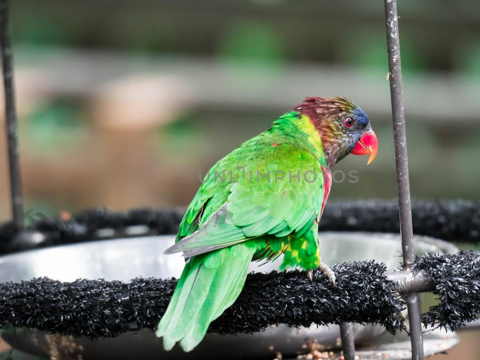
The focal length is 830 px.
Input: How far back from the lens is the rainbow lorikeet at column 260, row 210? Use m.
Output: 0.60 m
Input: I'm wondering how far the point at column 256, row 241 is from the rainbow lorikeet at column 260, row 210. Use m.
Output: 0.02 m
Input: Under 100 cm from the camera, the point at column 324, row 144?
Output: yes
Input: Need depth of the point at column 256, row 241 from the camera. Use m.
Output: 0.60 m
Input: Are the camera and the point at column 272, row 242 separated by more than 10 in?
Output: yes
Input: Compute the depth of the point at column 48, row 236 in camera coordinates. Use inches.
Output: 33 in
